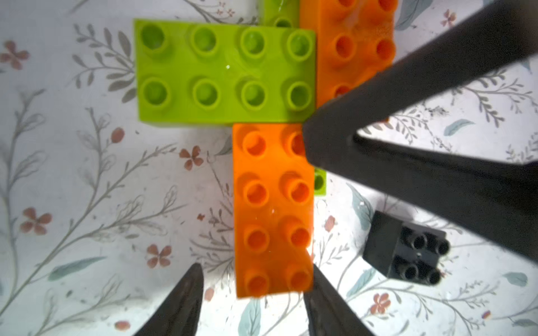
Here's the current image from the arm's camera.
Operator: How much up-down offset separates the lime green brick located at column 217, row 74 from the TCP's approach line in the tool frame?
Robot: up by 8.5 cm
Operator: Which side would I find the lime green brick located at column 217, row 74 on relative to my fingers, left or right?
Robot: left
Operator: What distance is the orange brick located at column 352, row 26 from the robot's fingertips?
Robot: 10.7 cm
Operator: The lime green brick located at column 217, row 74: how far in front of the fingers, along the direction the hand points?
Robot: 0.9 cm
